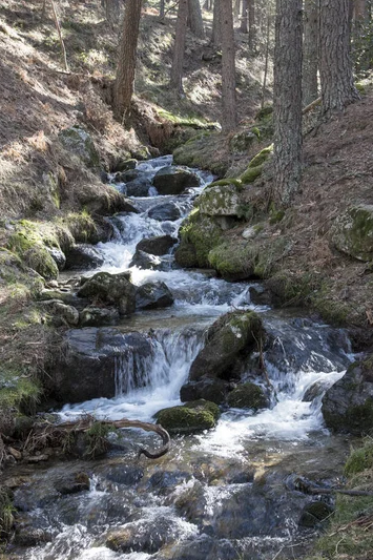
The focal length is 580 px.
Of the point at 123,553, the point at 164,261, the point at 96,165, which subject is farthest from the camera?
the point at 96,165

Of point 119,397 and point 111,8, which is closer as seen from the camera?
point 119,397

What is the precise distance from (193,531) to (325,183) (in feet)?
24.7

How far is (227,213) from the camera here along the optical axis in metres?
11.9

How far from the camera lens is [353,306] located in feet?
27.2

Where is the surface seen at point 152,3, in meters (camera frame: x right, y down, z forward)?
(-2.21, -18.15, 37.79)

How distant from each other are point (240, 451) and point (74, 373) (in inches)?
101

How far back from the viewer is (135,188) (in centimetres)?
1567

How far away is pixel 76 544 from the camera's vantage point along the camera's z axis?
4.94m

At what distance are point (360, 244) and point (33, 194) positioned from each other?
6.76 metres

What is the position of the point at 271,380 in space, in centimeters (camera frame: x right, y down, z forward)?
(112, 133, 770)

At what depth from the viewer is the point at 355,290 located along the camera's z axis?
336 inches

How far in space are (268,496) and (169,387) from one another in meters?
2.91

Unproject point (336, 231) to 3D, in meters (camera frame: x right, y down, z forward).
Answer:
(2.45, -0.79, 9.47)

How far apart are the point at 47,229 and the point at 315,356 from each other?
6.16 m

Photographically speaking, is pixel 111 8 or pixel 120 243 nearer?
pixel 120 243

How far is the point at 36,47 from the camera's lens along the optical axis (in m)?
19.8

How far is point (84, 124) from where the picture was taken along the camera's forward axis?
16.8 m

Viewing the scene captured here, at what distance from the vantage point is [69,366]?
756 centimetres

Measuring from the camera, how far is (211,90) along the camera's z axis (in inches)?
1060

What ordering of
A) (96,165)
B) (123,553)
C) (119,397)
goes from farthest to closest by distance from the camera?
(96,165)
(119,397)
(123,553)

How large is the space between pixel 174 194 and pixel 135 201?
1.27 m

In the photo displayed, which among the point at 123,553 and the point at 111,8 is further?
the point at 111,8
